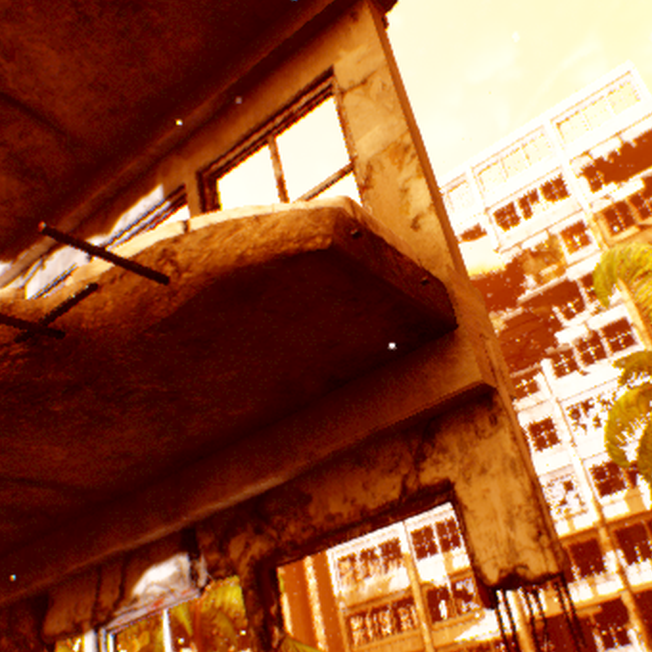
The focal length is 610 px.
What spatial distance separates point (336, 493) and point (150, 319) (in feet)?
4.91

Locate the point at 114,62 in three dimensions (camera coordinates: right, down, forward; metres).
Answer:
(-1.47, -1.88, 4.83)

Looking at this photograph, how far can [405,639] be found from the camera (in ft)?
97.4

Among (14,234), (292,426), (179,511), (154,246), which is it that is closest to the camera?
(154,246)

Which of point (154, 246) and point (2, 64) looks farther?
point (2, 64)

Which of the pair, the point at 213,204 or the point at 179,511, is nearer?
the point at 179,511

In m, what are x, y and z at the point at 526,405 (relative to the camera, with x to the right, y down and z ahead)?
(10.08, 4.00, 29.30)

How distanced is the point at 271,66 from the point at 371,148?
134 cm

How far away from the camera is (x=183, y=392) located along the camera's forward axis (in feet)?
9.98

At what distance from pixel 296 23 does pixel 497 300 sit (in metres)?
41.6

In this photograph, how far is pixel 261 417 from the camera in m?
3.49

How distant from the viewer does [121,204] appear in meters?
5.60

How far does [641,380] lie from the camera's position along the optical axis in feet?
94.6

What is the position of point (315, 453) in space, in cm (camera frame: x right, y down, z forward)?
(-4, 70, 334)

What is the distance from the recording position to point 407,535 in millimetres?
31331

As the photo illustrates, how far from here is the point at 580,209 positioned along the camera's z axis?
100.0 feet

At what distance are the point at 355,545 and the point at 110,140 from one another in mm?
31173

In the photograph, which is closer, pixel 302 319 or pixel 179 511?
pixel 302 319

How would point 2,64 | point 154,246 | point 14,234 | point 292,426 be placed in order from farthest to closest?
point 14,234
point 2,64
point 292,426
point 154,246

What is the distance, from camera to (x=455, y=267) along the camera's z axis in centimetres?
329

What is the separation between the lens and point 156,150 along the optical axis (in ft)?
17.4

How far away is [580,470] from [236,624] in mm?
16457

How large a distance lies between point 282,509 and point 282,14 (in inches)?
137
